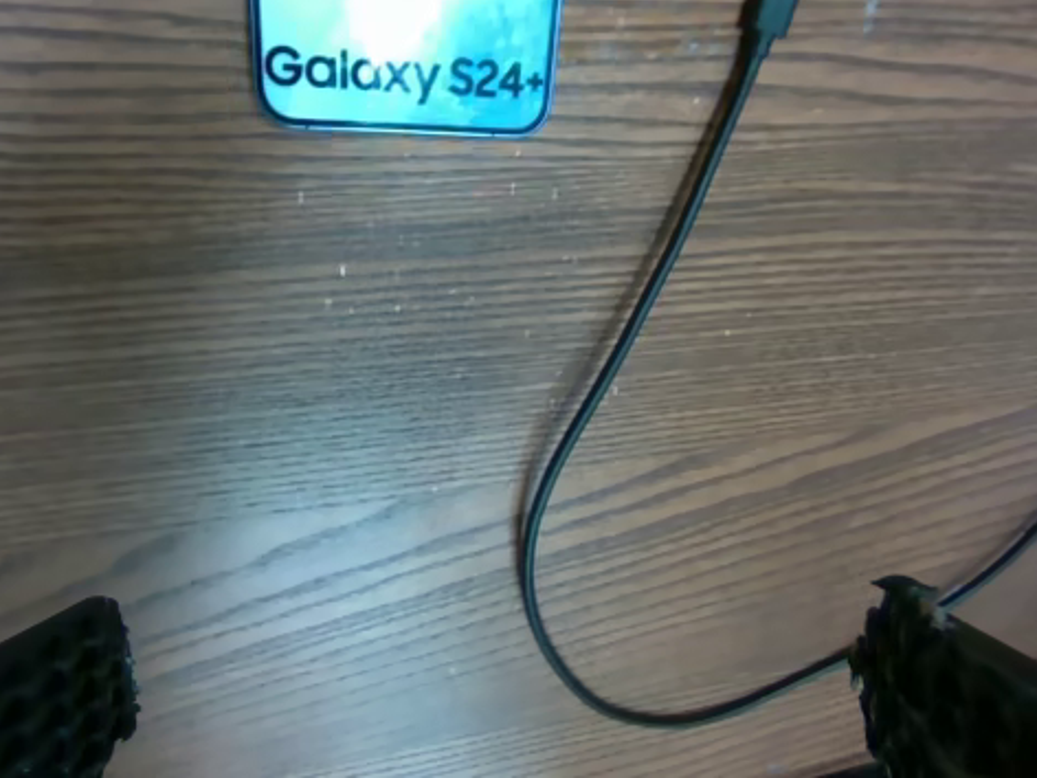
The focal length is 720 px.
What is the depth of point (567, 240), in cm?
21.2
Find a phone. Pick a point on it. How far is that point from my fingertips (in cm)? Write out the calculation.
Where the fingertips would meet: at (467, 636), depth ≈ 9.5 cm
Phone: at (396, 60), depth ≈ 17.5 cm
Ahead = object depth − fingertip depth = 17.5 − 9.5 = 8.0 cm
Right of the fingertips ≈ -1.8 cm
Down from the fingertips ≈ -11.3 cm
Straight-line distance = √(ahead² + right² + down²) = √(8.0² + (-1.8)² + (-11.3)²) = 14.0 cm
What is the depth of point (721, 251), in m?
0.23
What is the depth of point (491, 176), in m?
0.20
